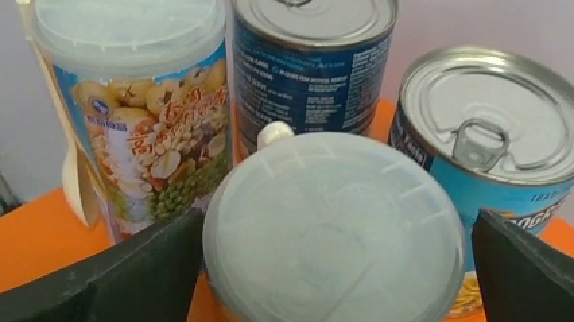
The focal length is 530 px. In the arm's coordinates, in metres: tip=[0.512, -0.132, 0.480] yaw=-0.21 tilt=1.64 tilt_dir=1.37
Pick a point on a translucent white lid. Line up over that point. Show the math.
Translucent white lid: at (334, 236)
Where the gripper would land: (332, 221)
Gap right in the picture ≈ -0.002 m
Gap up in the picture ≈ -0.016 m
Picture right, in the arm's axes = (cos(yaw), sin(yaw)) = (cos(-0.21), sin(-0.21)) = (0.978, -0.208)
Picture up, in the arm's axes = (-sin(yaw), cos(yaw)) = (0.208, 0.978)
Move = gap right * picture right + gap up * picture up = -0.002 * (0.978, -0.208) + (-0.016) * (0.208, 0.978) = (-0.005, -0.015) m
New position = tip + move = (0.512, -0.132) + (-0.005, -0.015) = (0.507, -0.147) m
Distance to move = sqrt((-0.005)^2 + (-0.015)^2) = 0.016 m
Lined up already (within 0.02 m)? 0.016 < 0.02, so yes
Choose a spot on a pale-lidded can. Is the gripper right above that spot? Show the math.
Pale-lidded can: at (128, 27)
Where the gripper would land: (332, 221)
Gap right in the picture ≈ -0.071 m
Gap up in the picture ≈ 0.061 m
Picture right, in the arm's axes = (cos(yaw), sin(yaw)) = (cos(-0.21), sin(-0.21)) = (0.978, -0.208)
Picture up, in the arm's axes = (-sin(yaw), cos(yaw)) = (0.208, 0.978)
Move = gap right * picture right + gap up * picture up = -0.071 * (0.978, -0.208) + 0.061 * (0.208, 0.978) = (-0.057, 0.074) m
New position = tip + move = (0.512, -0.132) + (-0.057, 0.074) = (0.455, -0.058) m
Distance to move = sqrt((-0.057)^2 + 0.074^2) = 0.093 m
Lined up (within 0.02 m)? 0.093 >= 0.02, so no
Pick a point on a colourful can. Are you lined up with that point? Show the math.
Colourful can: at (499, 128)
Where the gripper would land: (332, 221)
Gap right in the picture ≈ 0.071 m
Gap up in the picture ≈ 0.067 m
Picture right, in the arm's axes = (cos(yaw), sin(yaw)) = (cos(-0.21), sin(-0.21)) = (0.978, -0.208)
Picture up, in the arm's axes = (-sin(yaw), cos(yaw)) = (0.208, 0.978)
Move = gap right * picture right + gap up * picture up = 0.071 * (0.978, -0.208) + 0.067 * (0.208, 0.978) = (0.083, 0.051) m
New position = tip + move = (0.512, -0.132) + (0.083, 0.051) = (0.595, -0.081) m
Distance to move = sqrt(0.083^2 + 0.051^2) = 0.097 m
Lined up (within 0.02 m)? 0.097 >= 0.02, so no
